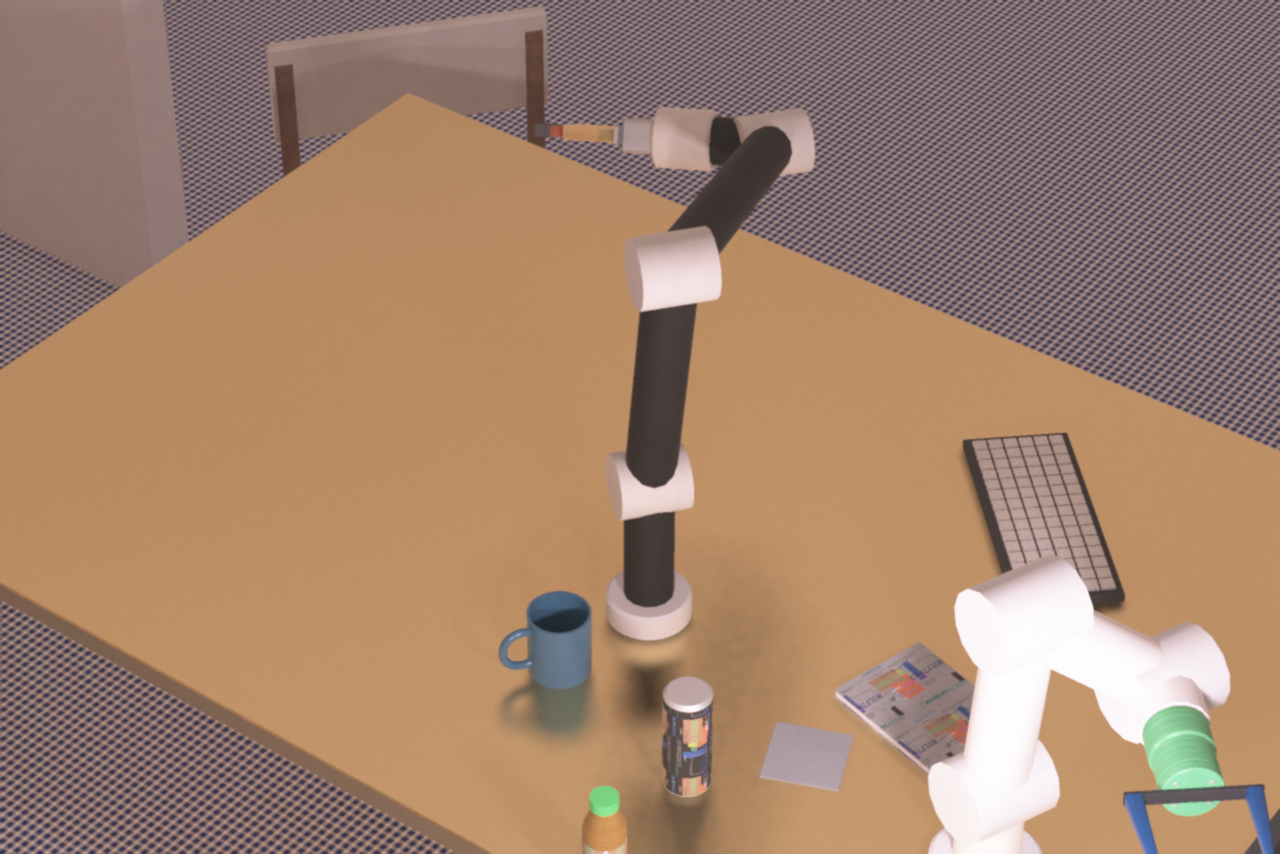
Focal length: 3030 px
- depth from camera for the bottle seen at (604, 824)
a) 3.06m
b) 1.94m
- a
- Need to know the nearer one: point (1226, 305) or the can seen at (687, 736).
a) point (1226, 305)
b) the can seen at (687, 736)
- b
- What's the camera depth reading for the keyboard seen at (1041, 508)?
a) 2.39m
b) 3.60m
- b
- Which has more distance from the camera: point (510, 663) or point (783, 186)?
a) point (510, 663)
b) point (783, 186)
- b
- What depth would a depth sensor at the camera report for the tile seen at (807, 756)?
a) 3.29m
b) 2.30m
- a
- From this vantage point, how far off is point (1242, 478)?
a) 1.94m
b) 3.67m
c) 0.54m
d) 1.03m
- b
